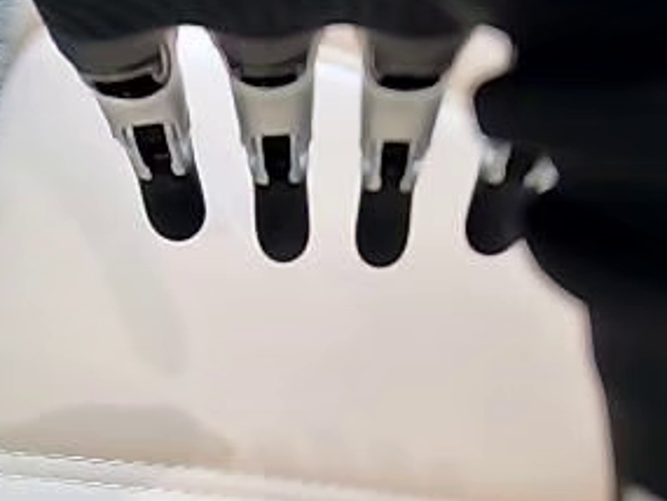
> I need the depth offset of the surface at (97,78) relative to the surface at (626,453), please. A rough figure will do.
7 centimetres.
> Camera-to-surface at (558,148) range? A rough figure will do.
6 centimetres.
> Camera-to-surface at (228,22) range? A rough figure will do.
9 centimetres.
> checking depth order, the surface at (654,499) or the surface at (47,17) nearer the camera?
The surface at (654,499).
> depth of the surface at (47,8)
A rough figure will do.
10 centimetres.
> How much is the distance from the surface at (97,78) to the surface at (47,17)? A rough figure will do.
3 centimetres.
